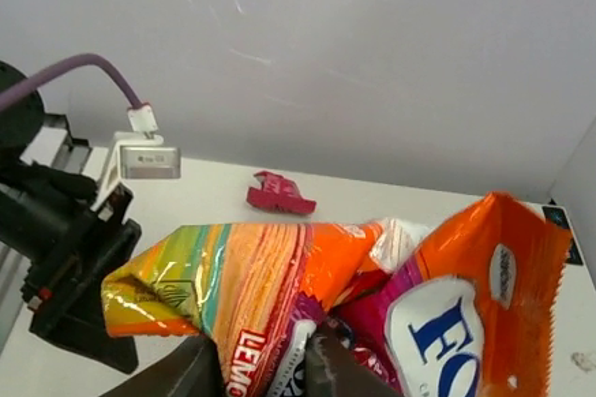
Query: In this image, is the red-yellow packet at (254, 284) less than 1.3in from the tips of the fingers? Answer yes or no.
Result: yes
